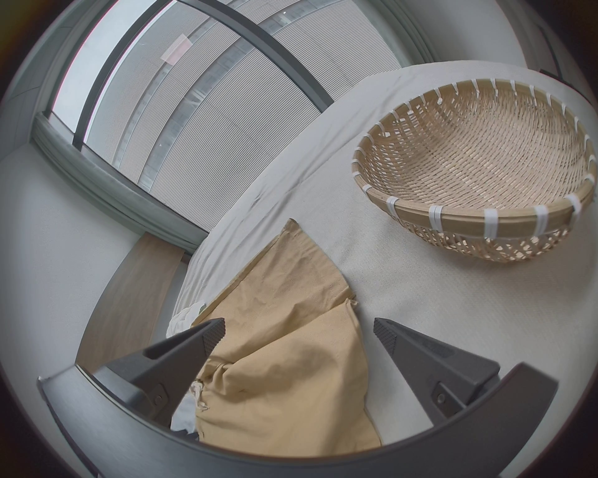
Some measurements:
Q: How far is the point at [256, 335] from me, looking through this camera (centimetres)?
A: 18.1 centimetres
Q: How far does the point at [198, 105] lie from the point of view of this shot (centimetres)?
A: 77.7 centimetres
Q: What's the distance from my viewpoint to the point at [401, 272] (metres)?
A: 0.145 metres
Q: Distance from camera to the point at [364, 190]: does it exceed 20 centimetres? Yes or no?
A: no
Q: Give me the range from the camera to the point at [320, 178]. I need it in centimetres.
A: 37.6 centimetres
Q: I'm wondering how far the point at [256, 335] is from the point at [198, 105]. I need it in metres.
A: 1.333 metres
